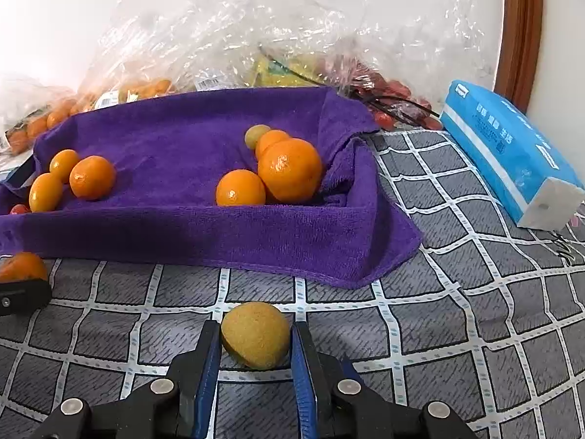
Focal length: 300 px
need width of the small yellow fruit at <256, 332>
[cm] around 2.6 centimeters
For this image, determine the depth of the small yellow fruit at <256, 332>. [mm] around 109 millimeters
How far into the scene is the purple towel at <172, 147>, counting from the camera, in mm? around 274 millimeters
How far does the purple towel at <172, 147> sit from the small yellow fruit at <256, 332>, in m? around 0.227 meters
